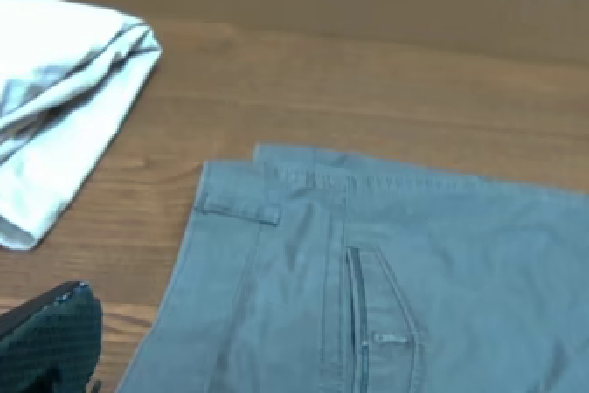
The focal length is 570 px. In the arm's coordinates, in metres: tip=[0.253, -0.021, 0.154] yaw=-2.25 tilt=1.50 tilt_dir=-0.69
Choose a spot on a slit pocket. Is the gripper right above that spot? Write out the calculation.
Slit pocket: pixel (376, 306)
Spot straight below the gripper: below the image
Offset right in the image ≈ 0.029 m
Offset up in the image ≈ 0.147 m
Image right, in the arm's axes = (cos(yaw), sin(yaw)) = (cos(-2.25), sin(-2.25)) = (-0.628, -0.778)
Image up, in the arm's axes = (-sin(yaw), cos(yaw)) = (0.778, -0.628)
Move = offset right × image right + offset up × image up = 0.029 × (-0.628, -0.778) + 0.147 × (0.778, -0.628) = (0.096, -0.115) m
Goal = tip + move = (0.253, -0.021) + (0.096, -0.115) = (0.349, -0.136) m
Length of the move = √(0.096² + (-0.115)²) = 0.150 m
Lined up (within 0.02 m)? 0.150 ≥ 0.02, so no
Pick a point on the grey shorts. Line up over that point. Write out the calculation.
Grey shorts: pixel (514, 306)
Spot straight below the gripper: below the image
Offset right in the image ≈ 0.109 m
Offset up in the image ≈ 0.158 m
Image right, in the arm's axes = (cos(yaw), sin(yaw)) = (cos(-2.25), sin(-2.25)) = (-0.628, -0.778)
Image up, in the arm's axes = (-sin(yaw), cos(yaw)) = (0.778, -0.628)
Move = offset right × image right + offset up × image up = 0.109 × (-0.628, -0.778) + 0.158 × (0.778, -0.628) = (0.054, -0.184) m
Goal = tip + move = (0.253, -0.021) + (0.054, -0.184) = (0.307, -0.205) m
Length of the move = √(0.054² + (-0.184)²) = 0.192 m
Lined up already (within 0.02 m)? 0.192 ≥ 0.02, so no
